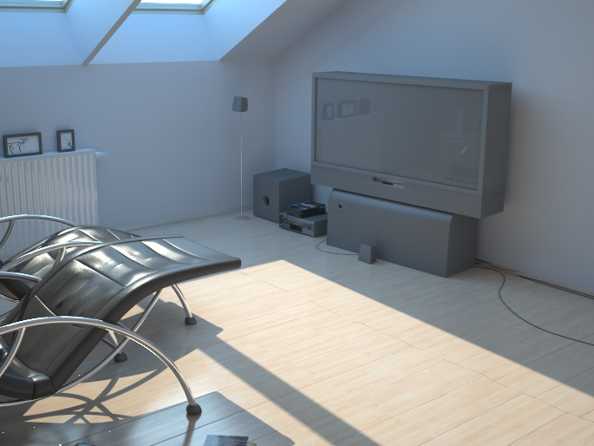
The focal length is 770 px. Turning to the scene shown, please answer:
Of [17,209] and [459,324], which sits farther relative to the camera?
[17,209]

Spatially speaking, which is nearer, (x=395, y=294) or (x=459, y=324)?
(x=459, y=324)

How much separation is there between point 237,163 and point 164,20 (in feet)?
5.07

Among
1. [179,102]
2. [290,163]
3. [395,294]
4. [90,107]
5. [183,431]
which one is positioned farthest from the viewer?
[290,163]

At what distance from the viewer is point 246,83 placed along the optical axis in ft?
24.5

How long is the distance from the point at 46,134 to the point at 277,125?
2.42 metres

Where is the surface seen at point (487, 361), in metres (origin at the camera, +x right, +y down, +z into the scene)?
(1.07, 0.78, 4.38)

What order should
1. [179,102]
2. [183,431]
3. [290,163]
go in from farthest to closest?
[290,163]
[179,102]
[183,431]

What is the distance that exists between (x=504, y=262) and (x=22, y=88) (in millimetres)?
4019

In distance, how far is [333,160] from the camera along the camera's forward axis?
21.2 feet

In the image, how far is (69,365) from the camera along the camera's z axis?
332 cm

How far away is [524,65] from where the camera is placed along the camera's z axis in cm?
551

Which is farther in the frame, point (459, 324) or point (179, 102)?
point (179, 102)

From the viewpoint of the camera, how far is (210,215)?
7514 mm

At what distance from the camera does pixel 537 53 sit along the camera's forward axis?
5.41 metres

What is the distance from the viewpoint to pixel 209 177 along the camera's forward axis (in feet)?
24.3

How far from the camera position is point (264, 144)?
7.76 m

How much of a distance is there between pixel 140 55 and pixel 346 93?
6.24ft

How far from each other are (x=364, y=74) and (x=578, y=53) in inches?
68.3

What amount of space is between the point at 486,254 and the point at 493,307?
919 mm

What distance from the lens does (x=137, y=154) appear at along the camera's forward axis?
6.86 m

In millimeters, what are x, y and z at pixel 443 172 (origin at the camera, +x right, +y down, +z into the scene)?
(1082, -376, 5691)

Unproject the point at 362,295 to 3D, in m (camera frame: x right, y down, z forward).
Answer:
(0.46, 0.50, 5.40)
